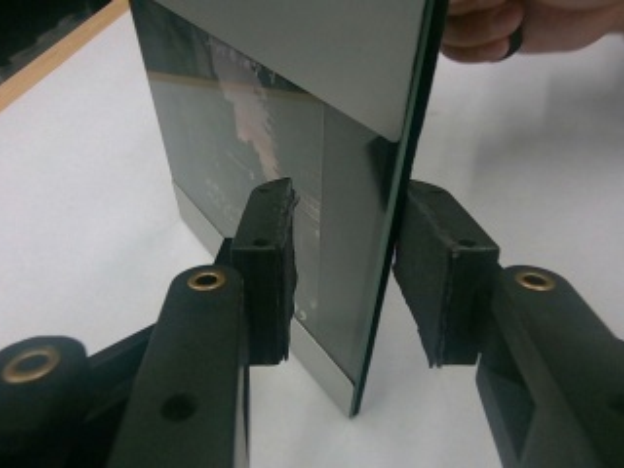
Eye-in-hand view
**Question:** the depth at the surface at (254,408), in inches? Round it. Digits only.
**Answer:** 7

**Question:** the depth at the surface at (445,223), in inches? Round it. Digits only.
**Answer:** 3

**Question:** the depth at the surface at (125,22), in inches? Round it. Digits only.
**Answer:** 19

**Question:** the depth at the surface at (236,147), in inches? Round it. Digits only.
**Answer:** 7

**Question:** the depth at the surface at (65,182), in inches? Round it. Digits only.
**Answer:** 12

**Question:** the depth at the surface at (112,355), in inches? Round it. Digits only.
**Answer:** 3

